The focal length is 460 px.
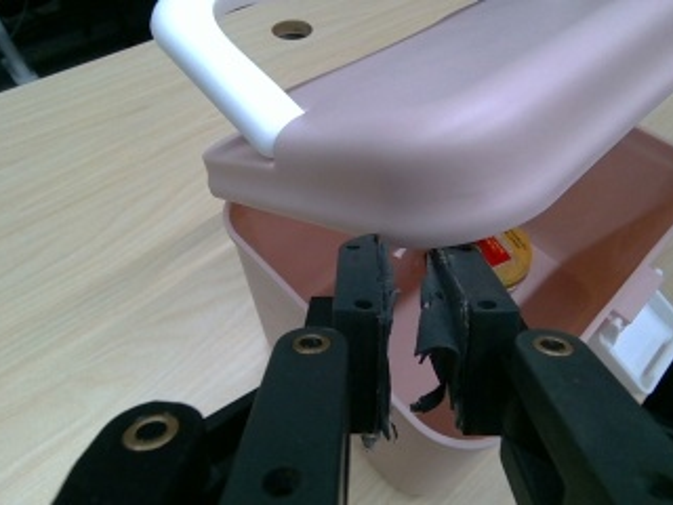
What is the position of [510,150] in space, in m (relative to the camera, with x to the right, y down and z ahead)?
(0.034, -0.020, 0.088)

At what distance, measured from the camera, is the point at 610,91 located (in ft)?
0.365

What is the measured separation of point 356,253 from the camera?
0.095 m

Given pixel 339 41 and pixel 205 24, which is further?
pixel 339 41

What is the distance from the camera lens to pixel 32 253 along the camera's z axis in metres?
0.358

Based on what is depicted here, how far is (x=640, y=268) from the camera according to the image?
18.8 centimetres

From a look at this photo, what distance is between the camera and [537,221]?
336 millimetres

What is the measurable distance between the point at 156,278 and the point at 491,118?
0.306 meters

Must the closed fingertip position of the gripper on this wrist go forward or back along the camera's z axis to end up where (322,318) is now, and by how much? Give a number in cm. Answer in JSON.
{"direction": "back", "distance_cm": 2.5}

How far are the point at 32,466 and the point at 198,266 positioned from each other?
0.501 ft

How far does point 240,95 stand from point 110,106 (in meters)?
0.403

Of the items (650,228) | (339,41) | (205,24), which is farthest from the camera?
(339,41)

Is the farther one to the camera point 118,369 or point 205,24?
point 118,369

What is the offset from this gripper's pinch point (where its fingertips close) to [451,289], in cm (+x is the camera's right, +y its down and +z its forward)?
(0.4, -0.1, -2.8)

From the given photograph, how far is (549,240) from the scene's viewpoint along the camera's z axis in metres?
0.336

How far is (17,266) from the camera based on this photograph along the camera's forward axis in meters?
0.351

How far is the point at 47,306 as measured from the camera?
0.330 metres

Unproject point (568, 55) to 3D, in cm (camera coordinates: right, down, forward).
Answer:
(5.3, -4.5, 10.0)

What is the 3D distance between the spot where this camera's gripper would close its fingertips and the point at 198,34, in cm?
9.8

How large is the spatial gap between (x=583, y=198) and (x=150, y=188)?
339mm

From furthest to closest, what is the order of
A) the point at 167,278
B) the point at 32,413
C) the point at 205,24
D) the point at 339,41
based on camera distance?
the point at 339,41, the point at 167,278, the point at 32,413, the point at 205,24

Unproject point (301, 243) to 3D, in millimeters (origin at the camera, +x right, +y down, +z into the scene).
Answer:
(-20, -6, 273)

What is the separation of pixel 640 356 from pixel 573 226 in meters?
0.140

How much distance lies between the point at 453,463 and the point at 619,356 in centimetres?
8.3

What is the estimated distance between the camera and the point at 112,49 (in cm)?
170.6

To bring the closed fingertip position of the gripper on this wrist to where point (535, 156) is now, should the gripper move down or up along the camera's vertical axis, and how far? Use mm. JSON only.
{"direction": "up", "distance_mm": 27}

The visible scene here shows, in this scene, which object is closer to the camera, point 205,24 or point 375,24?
point 205,24
